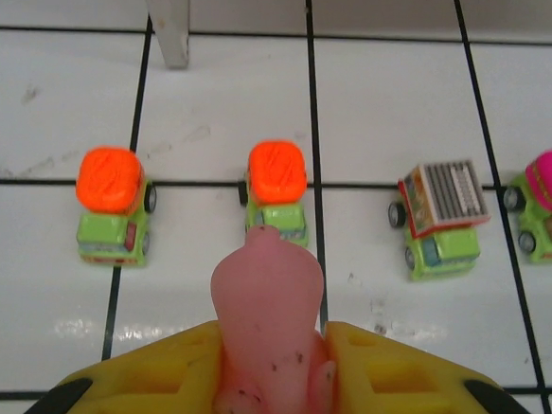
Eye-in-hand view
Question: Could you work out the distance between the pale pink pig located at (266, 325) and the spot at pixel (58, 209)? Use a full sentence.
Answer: The pale pink pig located at (266, 325) and the spot at pixel (58, 209) sit about 0.16 m from each other.

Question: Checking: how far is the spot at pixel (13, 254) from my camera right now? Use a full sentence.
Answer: Seen from the camera, the spot at pixel (13, 254) lies at a depth of 0.18 m.

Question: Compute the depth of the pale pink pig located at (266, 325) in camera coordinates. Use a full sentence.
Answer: Seen from the camera, the pale pink pig located at (266, 325) lies at a depth of 0.08 m.

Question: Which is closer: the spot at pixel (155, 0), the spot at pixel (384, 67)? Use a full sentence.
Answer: Looking at the spot at pixel (155, 0) and the spot at pixel (384, 67), the camera sits closer to the spot at pixel (155, 0).

